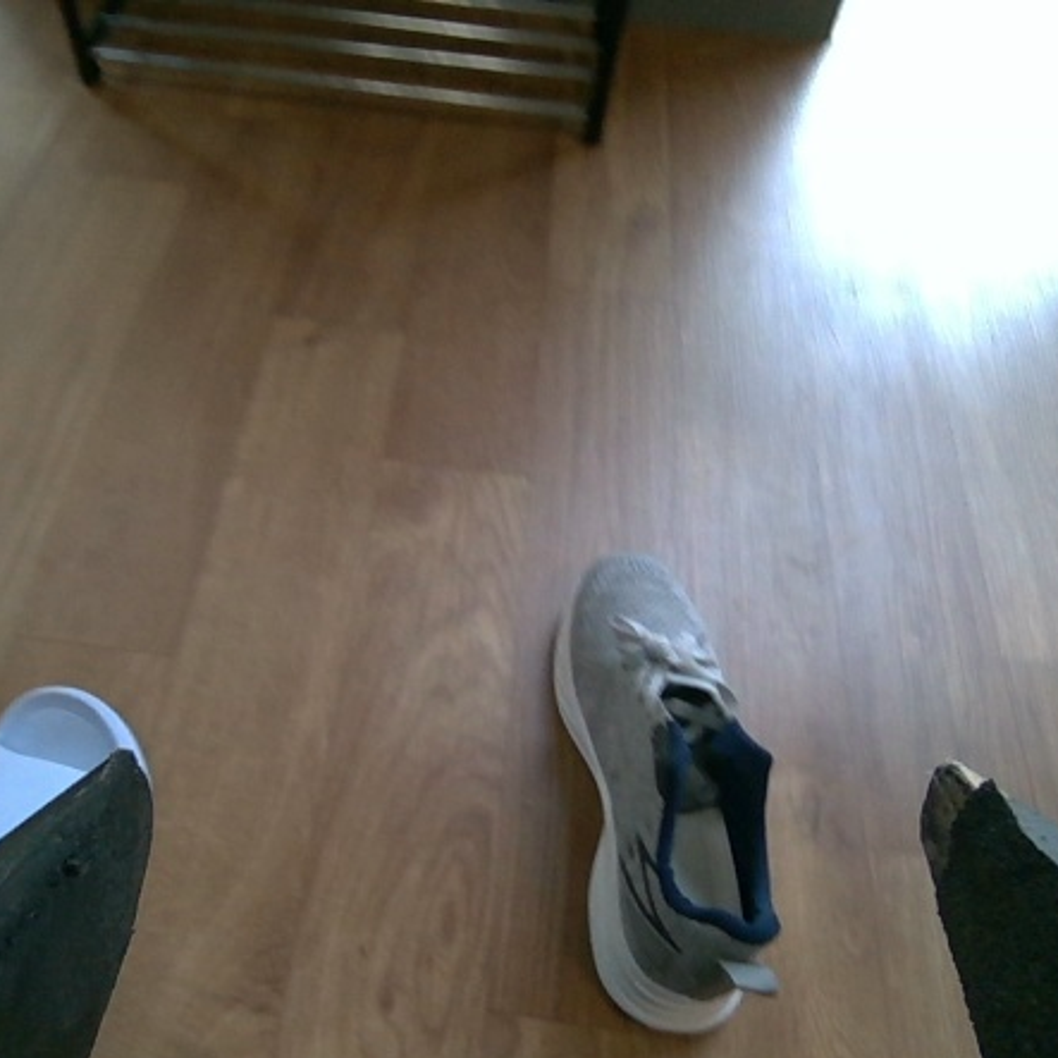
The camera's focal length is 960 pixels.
### Before I go further, how long is the grey sneaker?
Around 26.0 centimetres

### What's the range from the camera to the grey sneaker?
Around 42.3 centimetres

